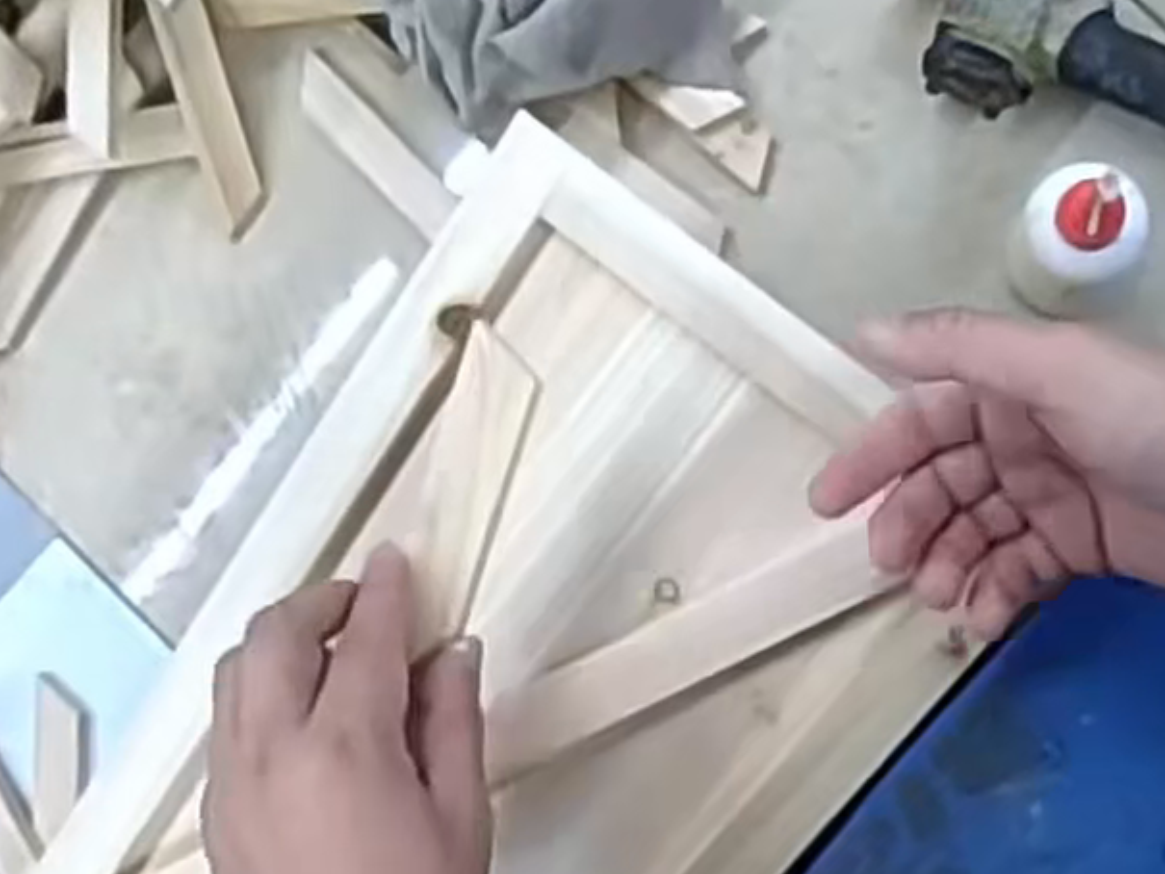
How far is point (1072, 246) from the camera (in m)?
0.613
